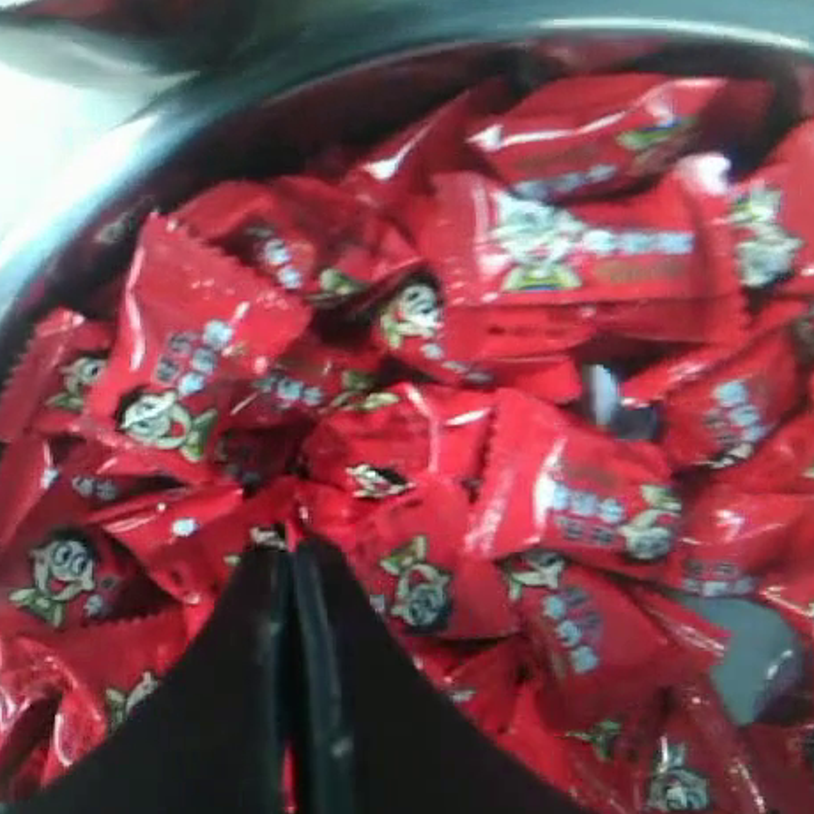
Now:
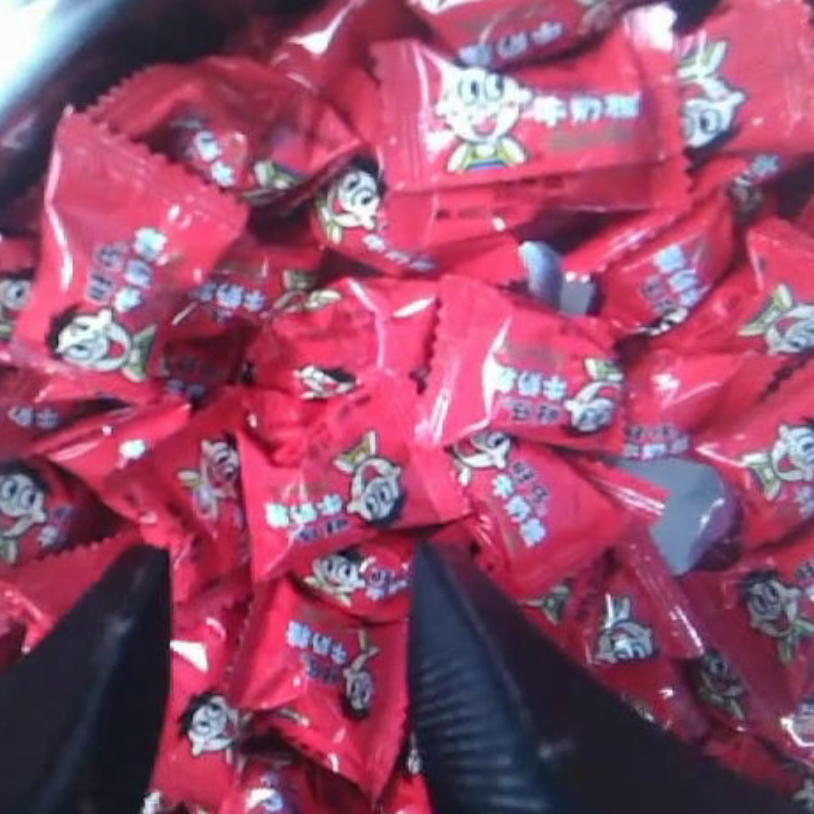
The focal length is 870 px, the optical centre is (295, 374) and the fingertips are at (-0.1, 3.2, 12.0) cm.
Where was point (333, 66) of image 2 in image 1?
[398, 190]
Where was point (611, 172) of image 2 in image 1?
[663, 304]
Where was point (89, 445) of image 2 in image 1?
[143, 519]
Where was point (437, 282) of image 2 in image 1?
[492, 394]
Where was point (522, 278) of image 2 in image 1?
[578, 399]
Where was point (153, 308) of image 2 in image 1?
[215, 394]
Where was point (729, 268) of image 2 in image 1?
[794, 408]
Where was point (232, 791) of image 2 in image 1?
out of view
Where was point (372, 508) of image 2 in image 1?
[416, 614]
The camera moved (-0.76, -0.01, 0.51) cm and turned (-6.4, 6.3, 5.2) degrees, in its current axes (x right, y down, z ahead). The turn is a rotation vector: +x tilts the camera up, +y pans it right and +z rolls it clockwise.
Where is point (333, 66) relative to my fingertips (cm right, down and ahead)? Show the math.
Match in image 1: (398, 190)
Lens distortion: small
With the camera's turn undone = (398, 190) rotated by (6.4, -6.3, -5.2) degrees = (282, 83)
Disparity in x = 282 - 333 = -51 px
Pixels from centre = 282 - 295 = -13 px
Depth = (focal length * move right - pixels from centre * move ahead) / disparity = (870 * (-0.76) - (-13) * 0.51) / (-51) = (-661.2 - (-6.63)) / (-51) = -654.57 / (-51) = 12.8 cm
Right of the camera = (x - centre x) * depth / focal length = (333 - 295) * 12.8 / 870 = 0.6 cm
Down from the camera = (y - centre y) * depth / focal length = (66 - 374) * 12.8 / 870 = -4.5 cm
Offset = (right, down, depth) - fingertips = (0.6, -4.5, 12.8) - (-0.1, 3.2, 12.0) = (0.7, -7.7, 0.8) cm
Between the fingers? no
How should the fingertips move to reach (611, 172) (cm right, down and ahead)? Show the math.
Match in image 1: (663, 304)
Lens distortion: small
With the camera's turn undone = (663, 304) rotated by (6.4, -6.3, -5.2) degrees = (548, 181)
Disparity in x = 548 - 611 = -63 px
Pixels from centre = 548 - 295 = 253 px
Depth = (focal length * move right - pixels from centre * move ahead) / disparity = (870 * (-0.76) - 253 * 0.51) / (-63) = (-661.2 - 129.03) / (-63) = -790.23 / (-63) = 12.5 cm
Right of the camera = (x - centre x) * depth / focal length = (611 - 295) * 12.5 / 870 = 4.5 cm
Down from the camera = (y - centre y) * depth / focal length = (172 - 374) * 12.5 / 870 = -2.9 cm
Offset = (right, down, depth) - fingertips = (4.5, -2.9, 12.5) - (-0.1, 3.2, 12.0) = (4.6, -6.1, 0.5) cm
Between the fingers? no
